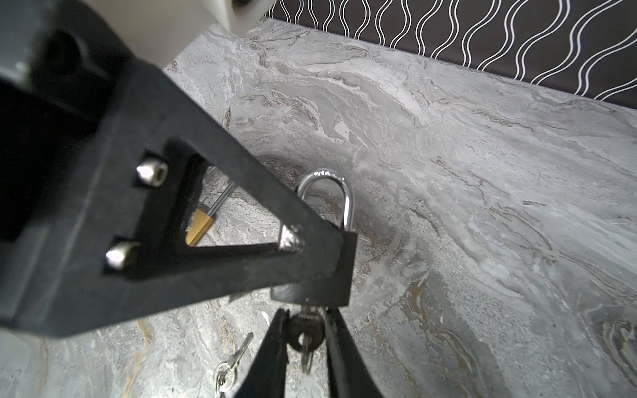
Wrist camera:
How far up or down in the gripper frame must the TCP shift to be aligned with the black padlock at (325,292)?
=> 1.7 cm up in the wrist view.
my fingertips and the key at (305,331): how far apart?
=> About 0.6 cm.
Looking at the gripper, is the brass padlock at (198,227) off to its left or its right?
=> My answer: left.
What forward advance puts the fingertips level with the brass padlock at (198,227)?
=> 14.9 cm ahead.
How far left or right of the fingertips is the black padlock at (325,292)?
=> Roughly 0.8 cm right.
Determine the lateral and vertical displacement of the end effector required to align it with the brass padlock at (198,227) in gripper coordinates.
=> Move the gripper 12.0 cm left and 5.9 cm down.
